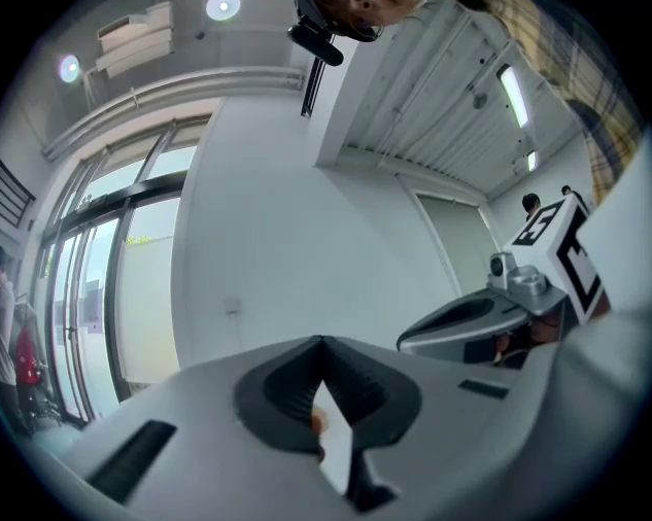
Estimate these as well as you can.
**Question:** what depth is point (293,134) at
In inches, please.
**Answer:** 60.5 in

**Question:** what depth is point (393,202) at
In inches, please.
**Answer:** 61.6 in

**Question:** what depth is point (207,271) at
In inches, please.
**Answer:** 31.3 in

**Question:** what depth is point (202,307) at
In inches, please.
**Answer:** 28.2 in

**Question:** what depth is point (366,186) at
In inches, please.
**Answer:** 59.5 in

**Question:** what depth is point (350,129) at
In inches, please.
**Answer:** 53.6 in

